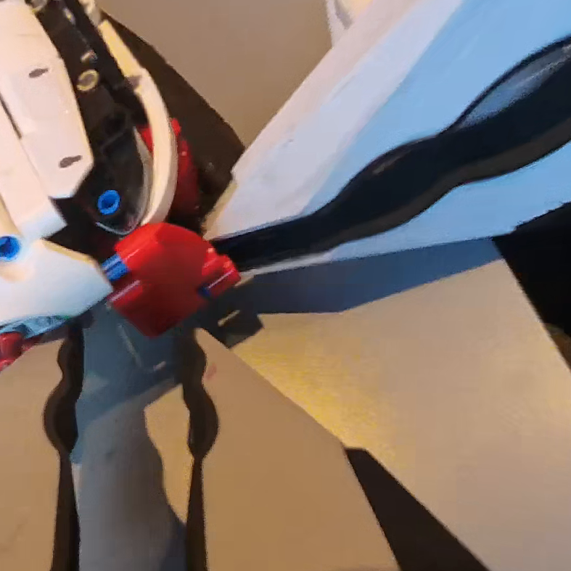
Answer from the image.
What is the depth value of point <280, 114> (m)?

0.128 metres

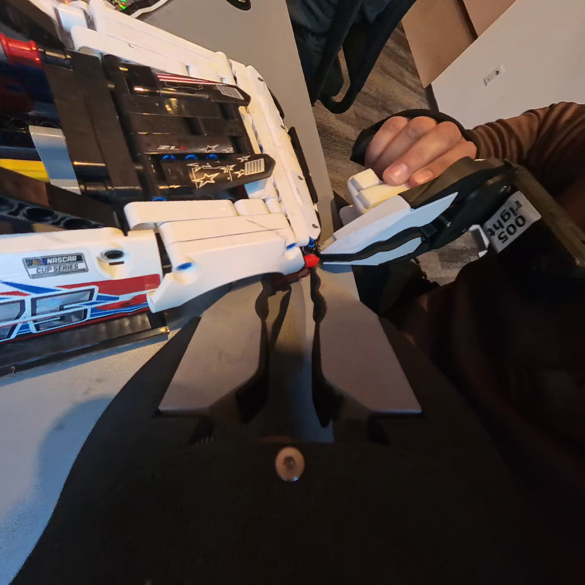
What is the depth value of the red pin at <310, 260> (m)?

0.139 metres

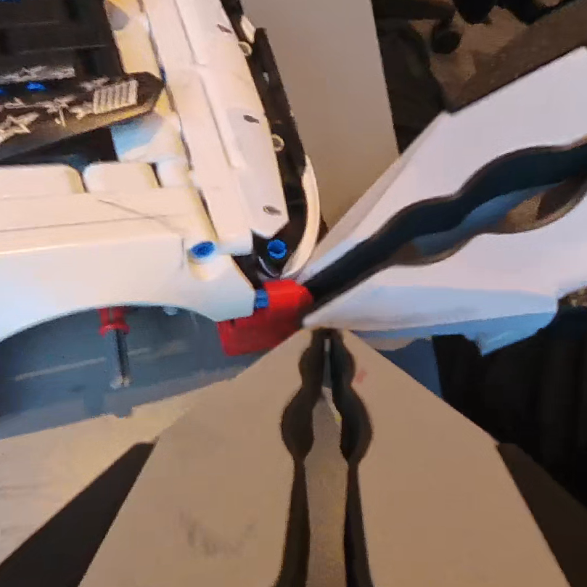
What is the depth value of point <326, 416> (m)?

0.168 metres

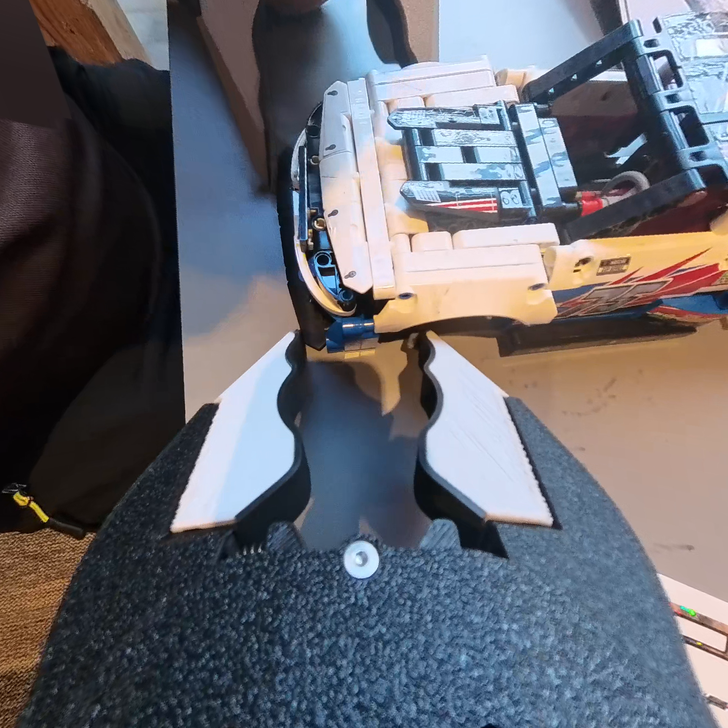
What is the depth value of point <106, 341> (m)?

0.229 metres

